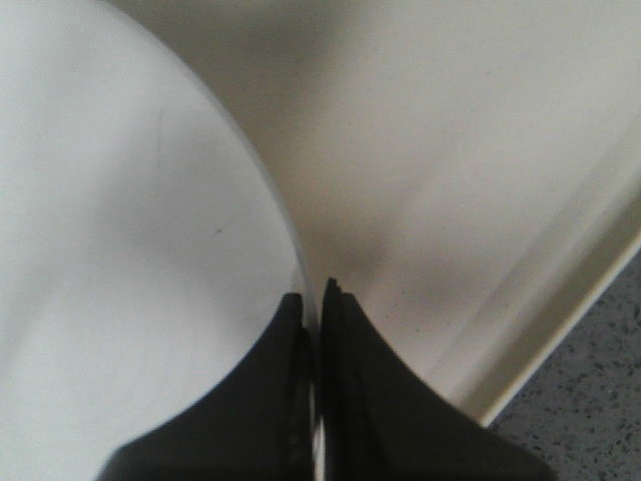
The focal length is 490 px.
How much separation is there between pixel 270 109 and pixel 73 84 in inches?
2.27

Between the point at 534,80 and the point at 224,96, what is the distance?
0.089m

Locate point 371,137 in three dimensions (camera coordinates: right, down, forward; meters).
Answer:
(0.015, -0.024, 0.144)

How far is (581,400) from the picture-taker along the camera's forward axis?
15.6 centimetres

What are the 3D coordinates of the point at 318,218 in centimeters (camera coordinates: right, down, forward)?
(-0.1, 0.0, 14.8)

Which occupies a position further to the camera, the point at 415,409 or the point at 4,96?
the point at 4,96

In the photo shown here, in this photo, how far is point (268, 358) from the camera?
0.088 meters

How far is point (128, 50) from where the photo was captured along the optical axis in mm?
142

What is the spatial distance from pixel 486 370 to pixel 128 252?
0.380 ft

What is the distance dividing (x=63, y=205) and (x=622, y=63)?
169 mm

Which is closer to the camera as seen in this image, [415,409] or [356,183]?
[415,409]

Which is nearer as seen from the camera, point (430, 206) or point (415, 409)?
point (415, 409)

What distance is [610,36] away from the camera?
139 millimetres

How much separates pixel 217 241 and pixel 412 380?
0.082 m

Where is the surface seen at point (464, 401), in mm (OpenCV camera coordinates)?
(45, 57, 155)

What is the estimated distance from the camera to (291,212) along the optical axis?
5.84 inches

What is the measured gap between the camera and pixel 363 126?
0.143 metres

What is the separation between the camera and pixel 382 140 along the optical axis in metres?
0.144

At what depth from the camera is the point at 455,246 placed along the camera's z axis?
14.9cm

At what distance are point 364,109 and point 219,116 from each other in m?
0.042

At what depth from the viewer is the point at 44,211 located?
0.497 ft
